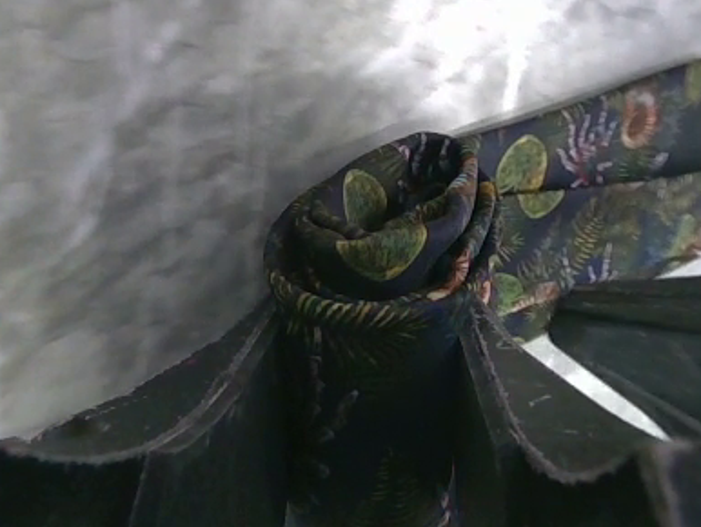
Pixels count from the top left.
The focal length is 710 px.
### Of the two, pixel (572, 213) and pixel (411, 335), which one is farther back?
pixel (572, 213)

### Distance of pixel (513, 218) from the lens, in meters?
0.189

### How far off is pixel (609, 355) from whoever took this picture, in meters?
0.155

### Of the two, pixel (187, 71) and pixel (282, 202), which one is farther back?
pixel (282, 202)

